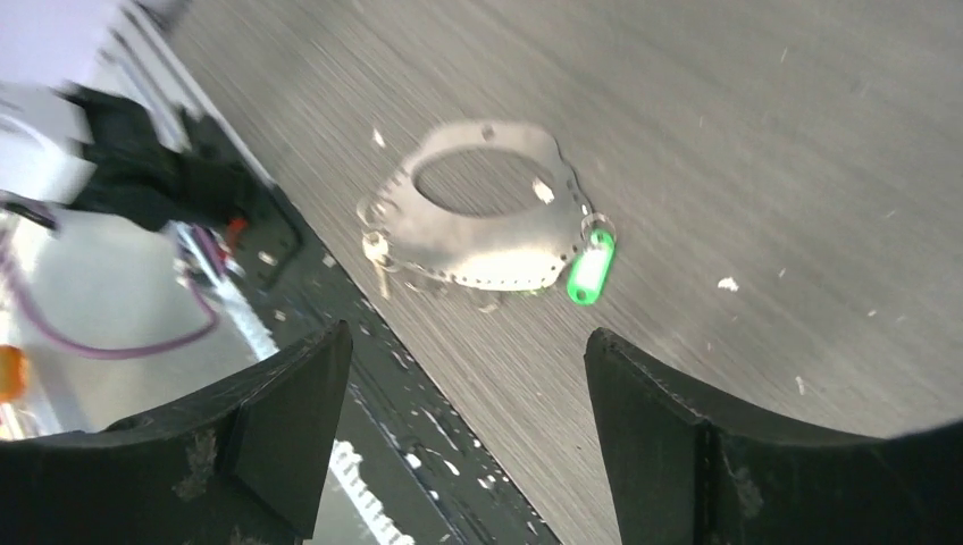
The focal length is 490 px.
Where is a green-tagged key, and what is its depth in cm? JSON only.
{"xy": [589, 267], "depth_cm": 31.4}
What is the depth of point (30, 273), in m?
0.672
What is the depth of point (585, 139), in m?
0.320
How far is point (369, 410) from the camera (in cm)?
39.4
